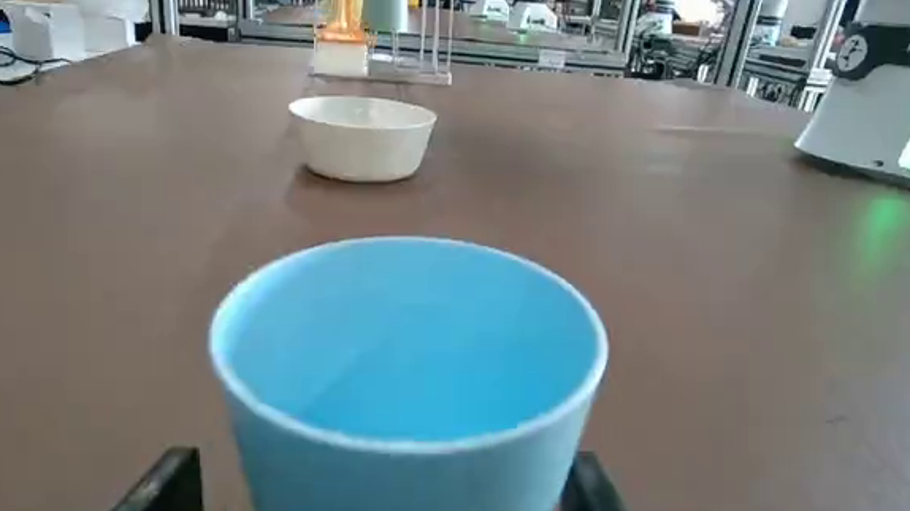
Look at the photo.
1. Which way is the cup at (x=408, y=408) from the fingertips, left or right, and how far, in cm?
right by 0.6cm
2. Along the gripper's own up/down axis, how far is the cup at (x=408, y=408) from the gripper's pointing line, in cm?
up by 1.3cm
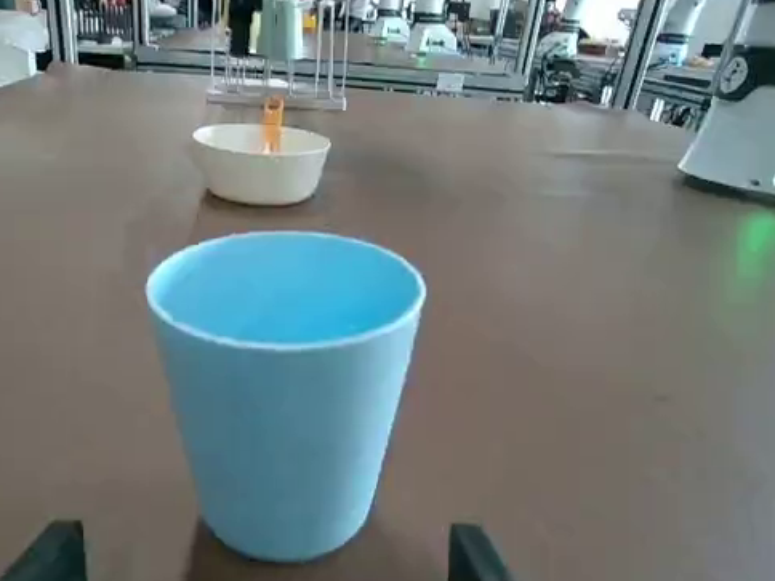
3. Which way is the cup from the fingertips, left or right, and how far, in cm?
right by 0.4cm
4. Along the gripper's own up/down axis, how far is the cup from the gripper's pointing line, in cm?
up by 3.8cm
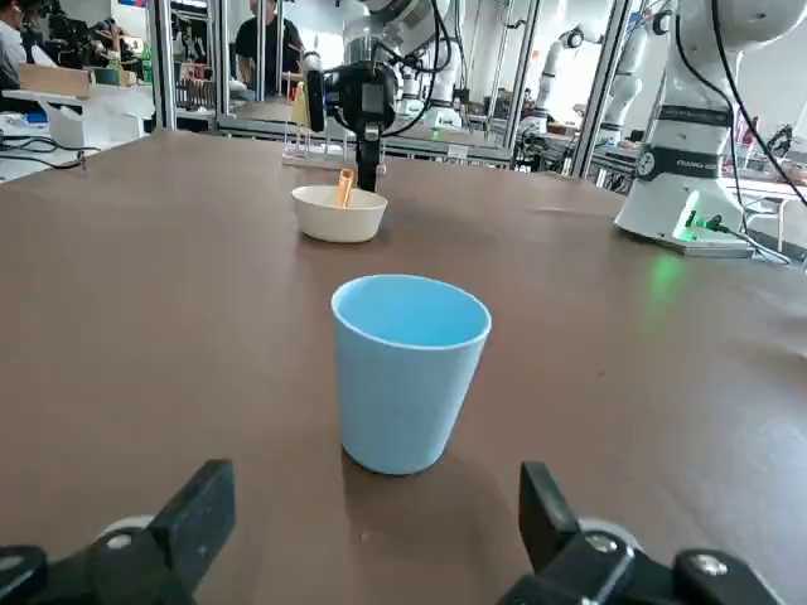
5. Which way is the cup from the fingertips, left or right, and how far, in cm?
right by 0.8cm
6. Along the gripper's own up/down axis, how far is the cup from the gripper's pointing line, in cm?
up by 1.7cm
